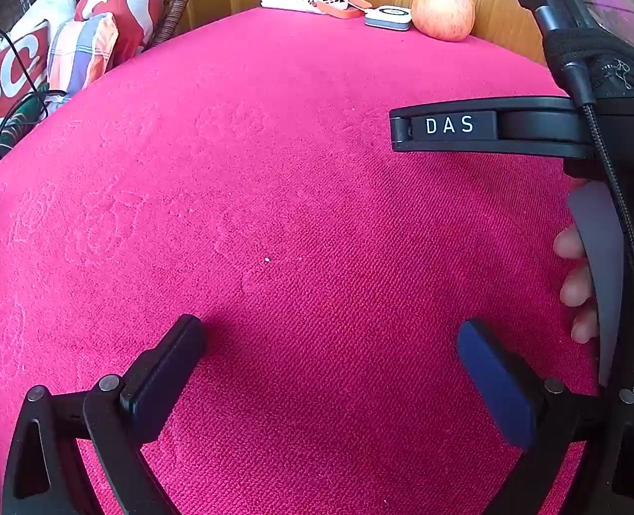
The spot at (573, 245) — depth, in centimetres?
9.4 centimetres
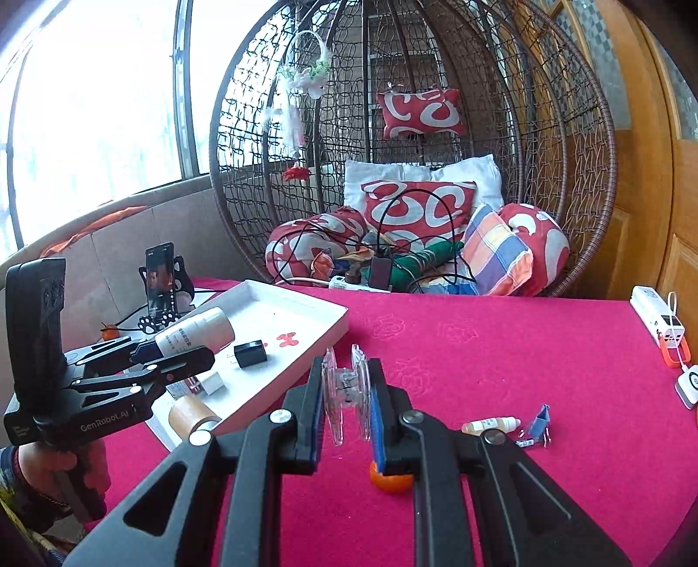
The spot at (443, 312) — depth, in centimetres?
40.5 centimetres
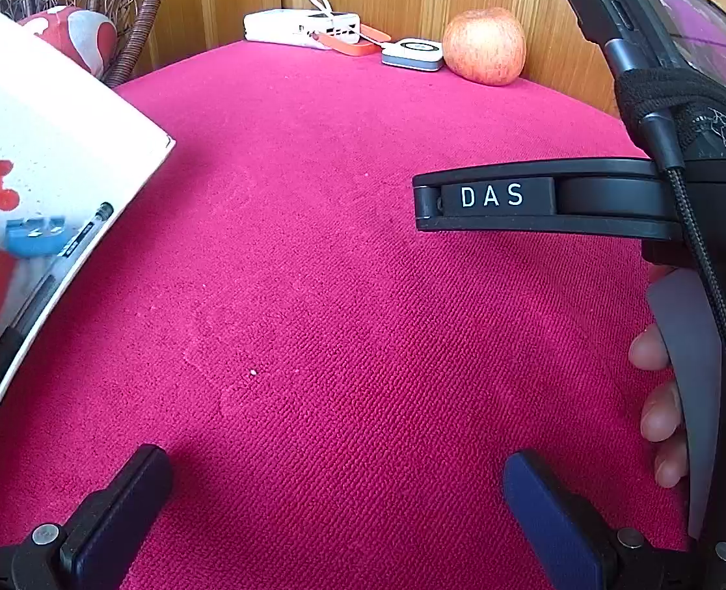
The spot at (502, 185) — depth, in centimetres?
10.5 centimetres
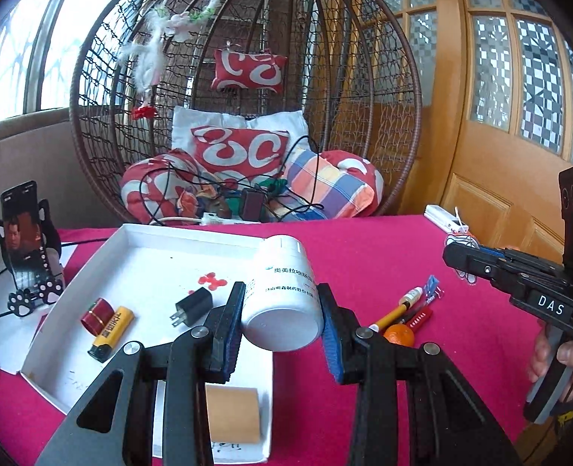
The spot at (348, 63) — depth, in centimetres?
81.4 centimetres
